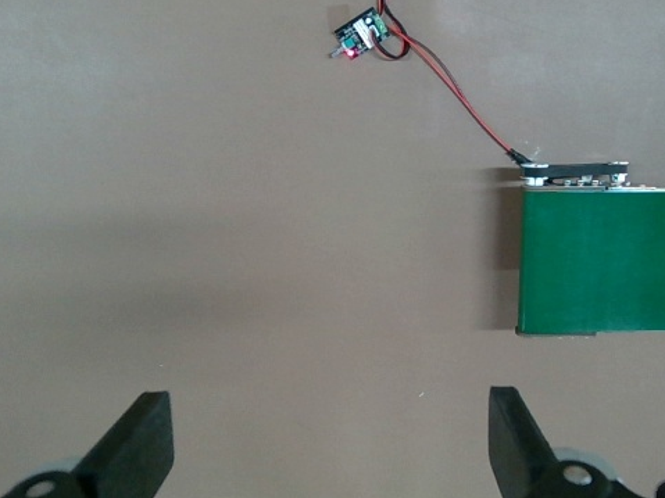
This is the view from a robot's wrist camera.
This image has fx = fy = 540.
check: width of the small circuit board seen at (365, 31) < 7 centimetres?
(A) Yes (B) No
(A)
Actual length of the small circuit board seen at (365, 31), please.
(A) 6 centimetres (B) 4 centimetres (C) 3 centimetres
(A)
Where along the depth axis is the small circuit board seen at (365, 31), counting from the camera?
(A) 88 centimetres (B) 56 centimetres
(B)
